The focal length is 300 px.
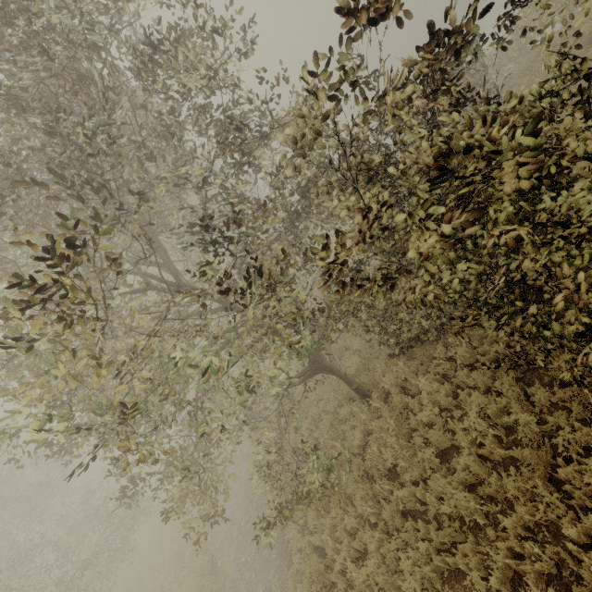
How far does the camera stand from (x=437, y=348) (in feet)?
26.4

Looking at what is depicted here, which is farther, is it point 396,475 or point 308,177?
point 396,475

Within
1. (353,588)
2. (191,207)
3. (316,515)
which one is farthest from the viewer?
(316,515)

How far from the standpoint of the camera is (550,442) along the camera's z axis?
4.59 meters

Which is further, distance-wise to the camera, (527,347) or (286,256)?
(527,347)

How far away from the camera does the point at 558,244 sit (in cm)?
238

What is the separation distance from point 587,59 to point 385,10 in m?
1.55

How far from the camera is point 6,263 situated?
535 centimetres

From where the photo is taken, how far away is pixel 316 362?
843cm

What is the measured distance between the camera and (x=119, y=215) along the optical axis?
4133 millimetres

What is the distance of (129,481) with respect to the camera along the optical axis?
6406mm

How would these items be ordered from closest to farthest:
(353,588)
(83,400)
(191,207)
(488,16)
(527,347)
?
(83,400) < (527,347) < (191,207) < (353,588) < (488,16)

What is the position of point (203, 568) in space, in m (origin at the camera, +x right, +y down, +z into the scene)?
(-3.48, 10.20, 11.08)

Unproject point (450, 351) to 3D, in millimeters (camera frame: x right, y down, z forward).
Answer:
(4124, 1474, 7926)

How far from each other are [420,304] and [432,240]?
1.21m

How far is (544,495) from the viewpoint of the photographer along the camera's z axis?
15.2 ft

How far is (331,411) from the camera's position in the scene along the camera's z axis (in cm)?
1040

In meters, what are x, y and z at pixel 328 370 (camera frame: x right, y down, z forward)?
(0.95, 2.15, 8.55)

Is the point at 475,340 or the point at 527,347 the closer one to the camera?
the point at 527,347

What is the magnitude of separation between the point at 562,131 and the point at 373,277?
7.58 feet

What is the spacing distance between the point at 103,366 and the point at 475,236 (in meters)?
3.85

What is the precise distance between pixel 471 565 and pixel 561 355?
3705mm

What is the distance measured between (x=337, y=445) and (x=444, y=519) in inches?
140
